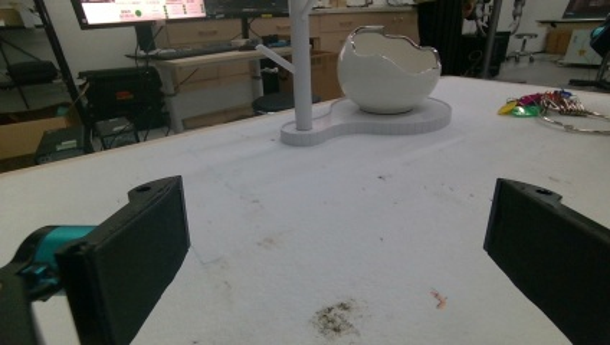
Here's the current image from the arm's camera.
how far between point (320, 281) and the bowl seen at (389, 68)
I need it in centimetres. 28.0 cm
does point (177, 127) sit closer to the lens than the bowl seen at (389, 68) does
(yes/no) no
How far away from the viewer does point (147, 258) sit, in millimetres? 65 mm
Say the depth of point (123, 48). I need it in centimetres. 265.0 cm
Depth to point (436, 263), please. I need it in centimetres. 18.8 cm
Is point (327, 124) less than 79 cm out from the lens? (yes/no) yes
